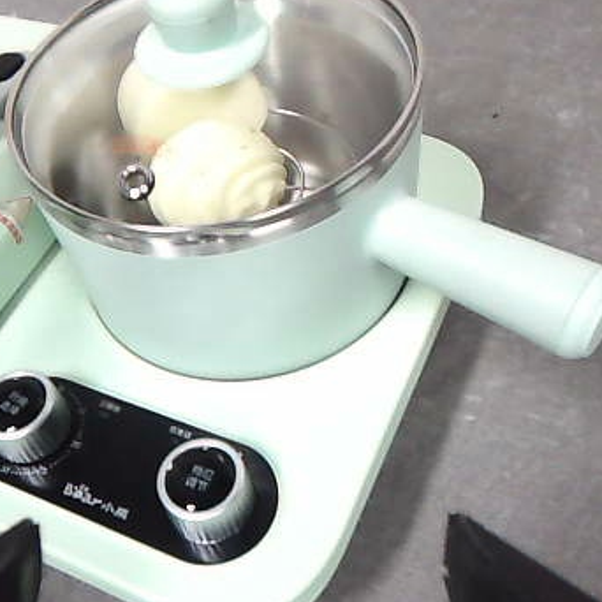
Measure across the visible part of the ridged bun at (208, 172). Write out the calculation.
Actual size ~ 5.4 cm
Opposite edges: (154, 172), (286, 172)
Apparent size = 286 - 154 = 132 px
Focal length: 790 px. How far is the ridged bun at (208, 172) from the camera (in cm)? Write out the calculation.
Depth = focal length * actual size / apparent size = 790 * 5.4 / 132 = 32.3 cm
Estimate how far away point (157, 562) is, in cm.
28.9
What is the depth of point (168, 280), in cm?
27.9
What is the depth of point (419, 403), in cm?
37.4
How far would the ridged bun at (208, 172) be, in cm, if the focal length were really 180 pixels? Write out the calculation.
Depth = focal length * actual size / apparent size = 180 * 5.4 / 132 = 7.4 cm
